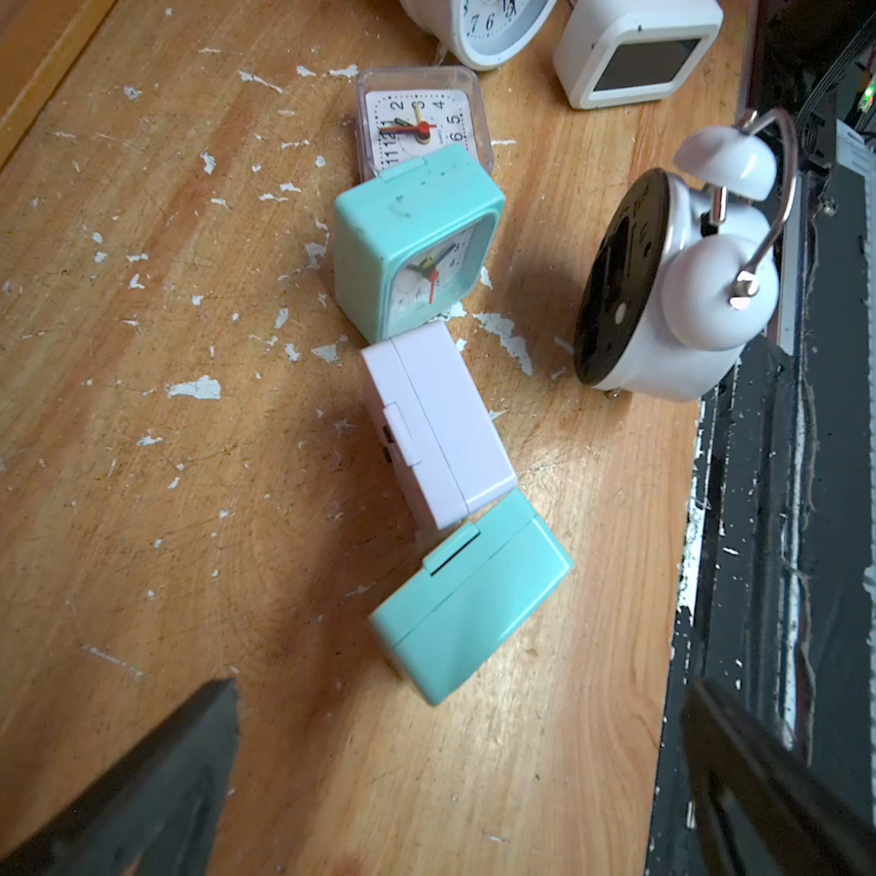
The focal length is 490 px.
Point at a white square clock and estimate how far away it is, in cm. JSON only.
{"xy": [628, 52], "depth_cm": 27.2}
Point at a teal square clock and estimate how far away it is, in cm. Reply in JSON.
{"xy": [419, 220], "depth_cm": 17.5}
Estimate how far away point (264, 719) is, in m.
0.172
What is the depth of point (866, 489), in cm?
28.2
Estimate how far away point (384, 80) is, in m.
0.235
